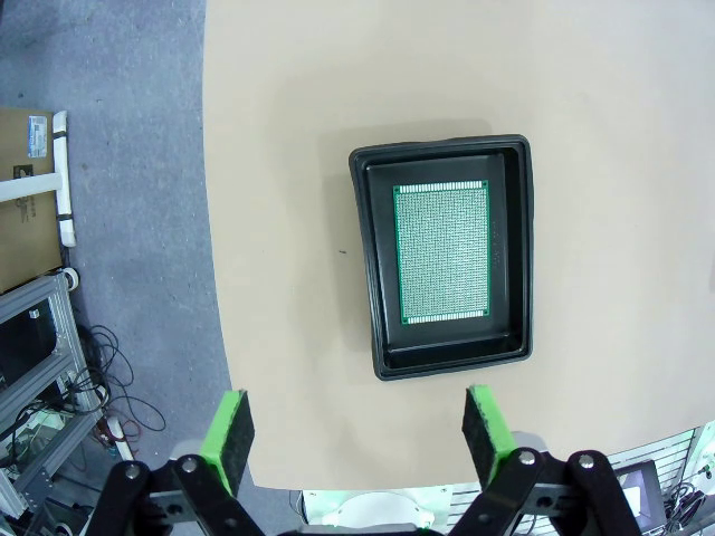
Does the spot at pixel (504, 54) fall at a range of less than 12 cm from the camera?
No.
Of the spot at pixel (569, 284) and the spot at pixel (106, 231), which is a longer way from the camera? Answer in a sentence.
That would be the spot at pixel (106, 231).
For the spot at pixel (402, 111) and the spot at pixel (78, 231), whose distance to the camera is larger? Answer in a sentence.
The spot at pixel (78, 231) is farther.
Estimate the distance from the camera to the spot at pixel (189, 191). Use centimetres. Tell me briefly.
116.1 cm from the camera.
Less than 60 cm from the camera: is that where the spot at pixel (613, 171) is?
Yes.
I want to know how far the spot at pixel (569, 284) is from the spot at pixel (402, 111). Use centimetres. Tell me briefly.
Close to 21.6 cm.
What's the 3D distance the spot at pixel (613, 171) to the spot at pixel (106, 231), in centimetres? Tell me briefly.
Close to 141.6 cm.
